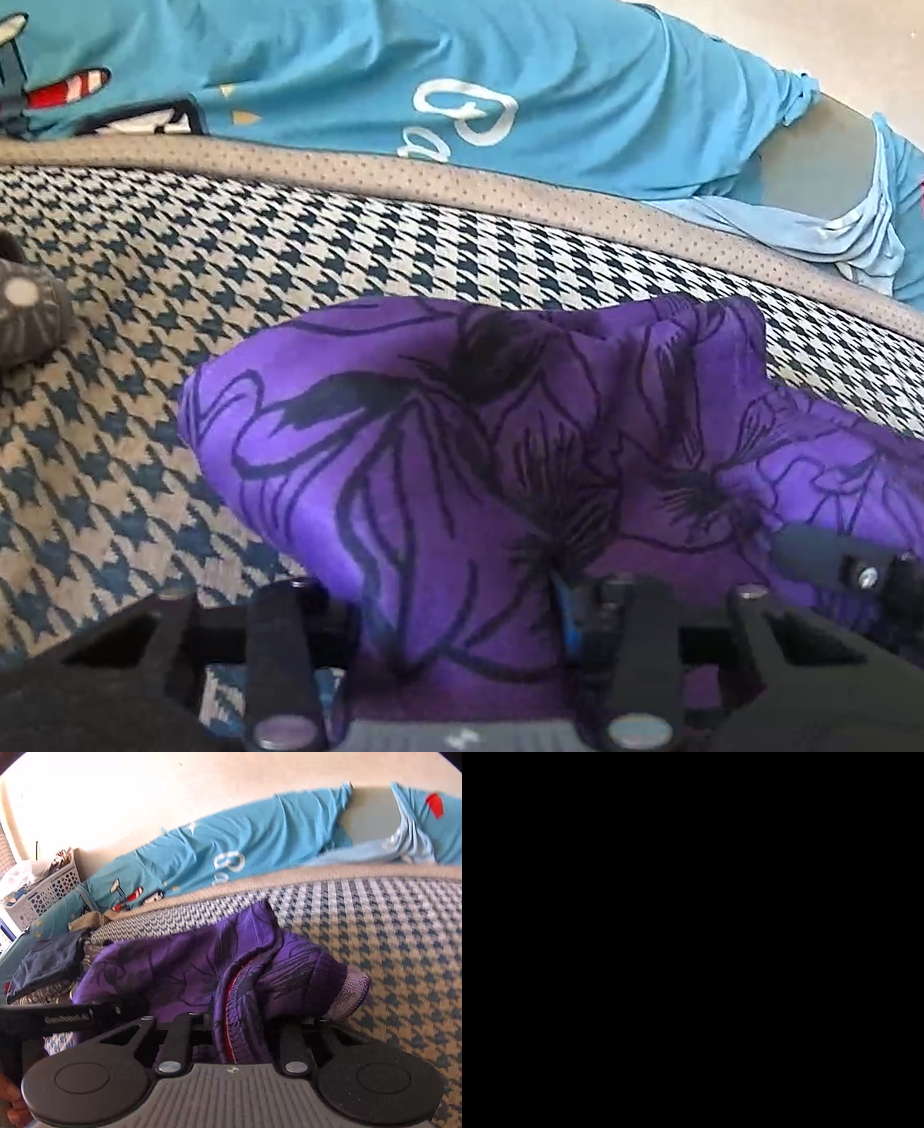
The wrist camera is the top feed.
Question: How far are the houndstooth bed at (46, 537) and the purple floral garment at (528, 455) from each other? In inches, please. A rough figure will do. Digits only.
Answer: 7

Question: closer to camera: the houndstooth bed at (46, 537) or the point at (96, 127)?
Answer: houndstooth bed at (46, 537)

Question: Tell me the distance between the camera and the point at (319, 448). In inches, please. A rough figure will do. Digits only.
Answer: 5

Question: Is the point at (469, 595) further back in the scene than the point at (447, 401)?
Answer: no

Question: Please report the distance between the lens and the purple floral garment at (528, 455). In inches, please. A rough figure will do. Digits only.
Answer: 6

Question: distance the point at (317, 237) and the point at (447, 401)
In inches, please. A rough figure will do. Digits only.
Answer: 9

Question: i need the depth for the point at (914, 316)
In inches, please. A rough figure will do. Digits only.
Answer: 19

